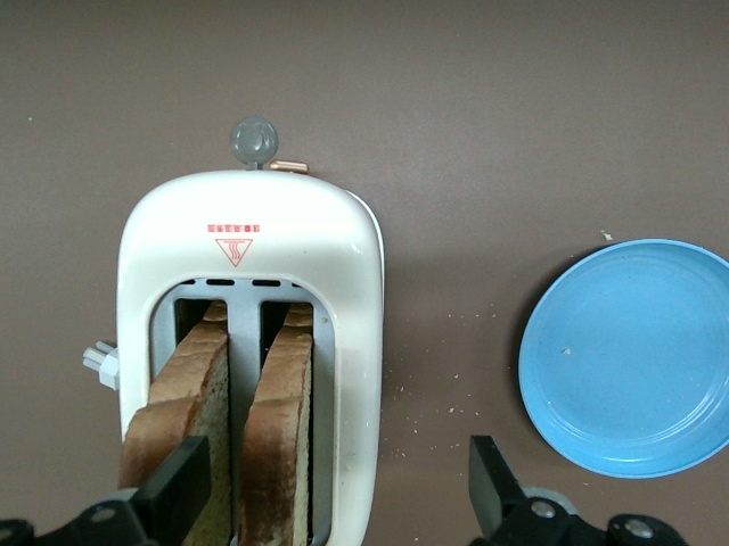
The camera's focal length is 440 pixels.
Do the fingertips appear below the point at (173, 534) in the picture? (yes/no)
no

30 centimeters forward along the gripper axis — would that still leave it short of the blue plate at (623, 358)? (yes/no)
no

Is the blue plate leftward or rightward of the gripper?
right

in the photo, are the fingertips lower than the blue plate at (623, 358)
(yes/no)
yes

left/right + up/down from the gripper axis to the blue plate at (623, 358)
right: 22.4 centimeters / down: 2.3 centimeters

